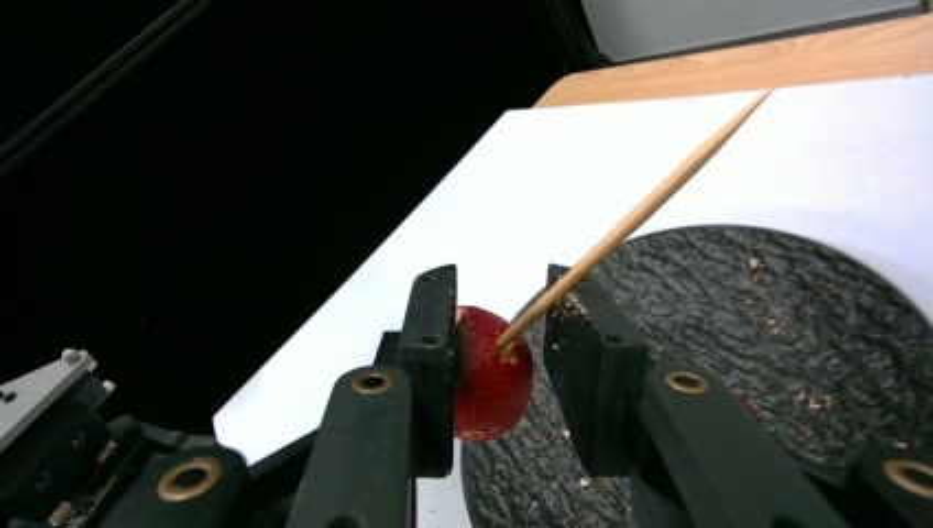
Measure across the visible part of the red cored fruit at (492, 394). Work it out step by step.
Physical size ≈ 2.5 cm
Opposite edges: (491, 439), (494, 314)
Size in the image = √((494 − 491)² + (439 − 314)²) = 125 px
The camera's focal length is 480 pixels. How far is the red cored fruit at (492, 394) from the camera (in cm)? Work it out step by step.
Depth = focal length × physical size / size in the image = 480 × 2.5 / 125 = 9.6 cm
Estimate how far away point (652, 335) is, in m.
0.252
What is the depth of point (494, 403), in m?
0.091
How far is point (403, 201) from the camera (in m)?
1.237
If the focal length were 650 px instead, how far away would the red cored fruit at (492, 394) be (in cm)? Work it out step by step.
Depth = focal length × physical size / size in the image = 650 × 2.5 / 125 = 13.0 cm
